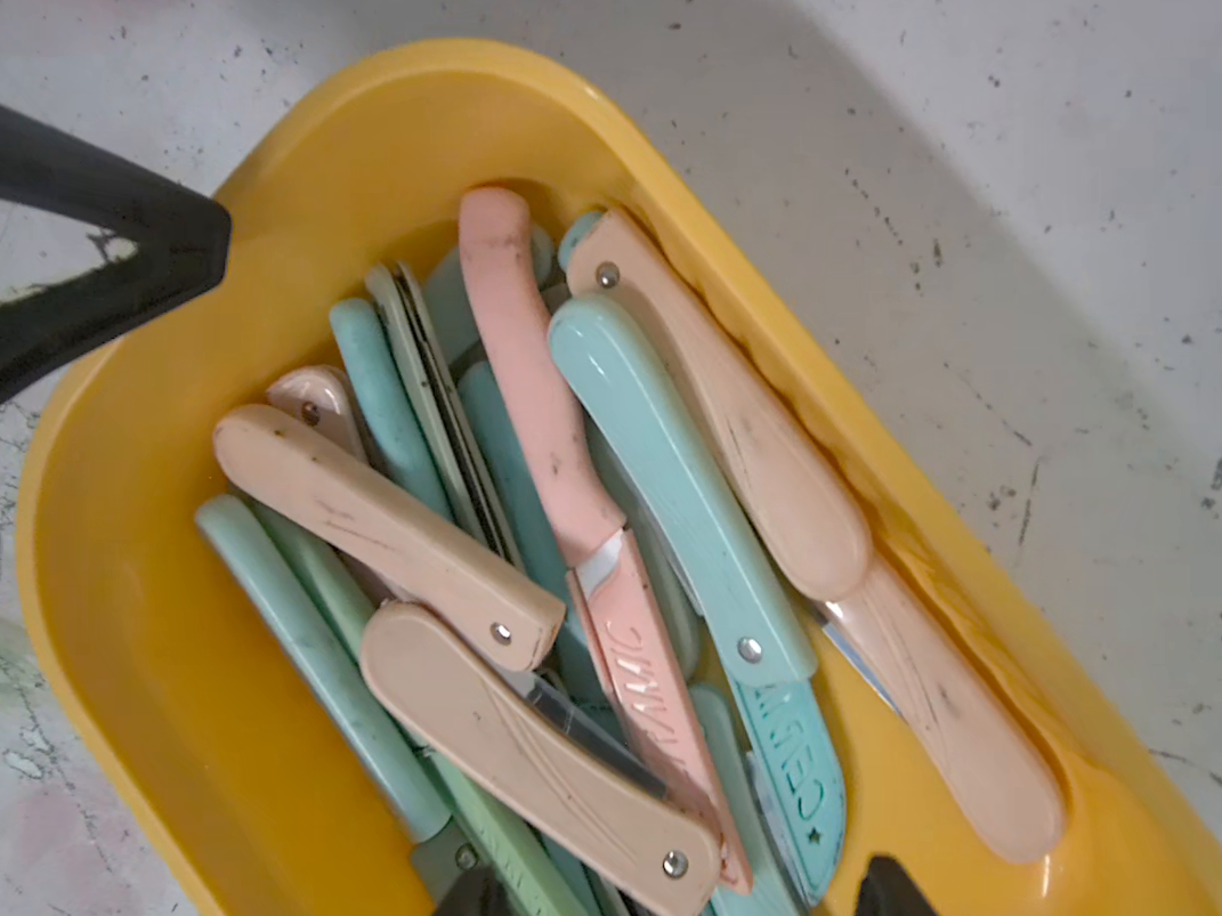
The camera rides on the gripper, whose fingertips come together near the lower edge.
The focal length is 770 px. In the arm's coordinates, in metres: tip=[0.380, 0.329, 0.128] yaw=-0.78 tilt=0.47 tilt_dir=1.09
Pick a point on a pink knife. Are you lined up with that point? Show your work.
Pink knife: pixel (637, 665)
Where the gripper would land: (729, 687)
Gap right in the picture ≈ -0.022 m
Gap up in the picture ≈ 0.006 m
Picture right, in the arm's axes = (cos(yaw), sin(yaw)) = (cos(-0.78), sin(-0.78)) = (0.711, -0.703)
Picture up, in the arm's axes = (-sin(yaw), cos(yaw)) = (0.703, 0.711)
Move = gap right · picture right + gap up · picture up = -0.022 · (0.711, -0.703) + 0.006 · (0.703, 0.711) = (-0.011, 0.020) m
Target = tip + move = (0.380, 0.329) + (-0.011, 0.020) = (0.369, 0.349) m
Distance to move = √((-0.011)² + 0.020²) = 0.023 m
Lined up (within 0.02 m)? 0.023 ≥ 0.02, so no
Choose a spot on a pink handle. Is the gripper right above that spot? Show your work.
Pink handle: pixel (492, 213)
Where the gripper would land: (729, 687)
Gap right in the picture ≈ -0.056 m
Gap up in the picture ≈ 0.106 m
Picture right, in the arm's axes = (cos(yaw), sin(yaw)) = (cos(-0.78), sin(-0.78)) = (0.711, -0.703)
Picture up, in the arm's axes = (-sin(yaw), cos(yaw)) = (0.703, 0.711)
Move = gap right · picture right + gap up · picture up = -0.056 · (0.711, -0.703) + 0.106 · (0.703, 0.711) = (0.035, 0.115) m
Target = tip + move = (0.380, 0.329) + (0.035, 0.115) = (0.415, 0.444) m
Distance to move = √(0.035² + 0.115²) = 0.120 m
Lined up (within 0.02 m)? 0.120 ≥ 0.02, so no
